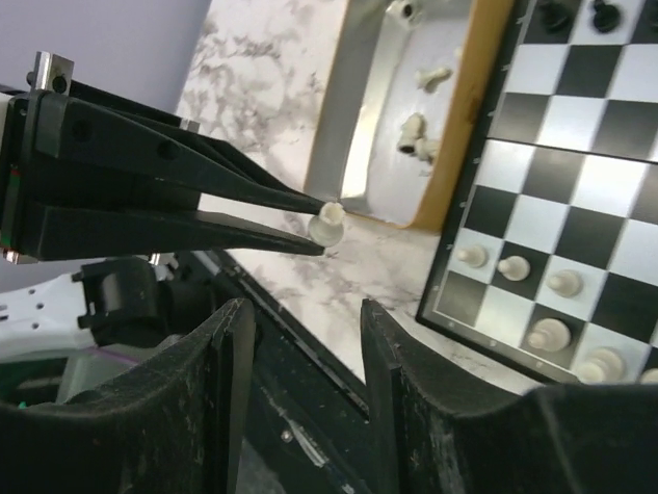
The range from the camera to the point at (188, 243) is 191 mm.
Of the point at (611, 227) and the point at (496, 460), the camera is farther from the point at (611, 227).
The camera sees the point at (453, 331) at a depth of 318 mm.
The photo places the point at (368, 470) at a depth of 377 mm.
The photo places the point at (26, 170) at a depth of 155 mm.
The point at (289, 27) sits 483 mm from the camera.
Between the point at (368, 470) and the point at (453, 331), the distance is 152 mm.
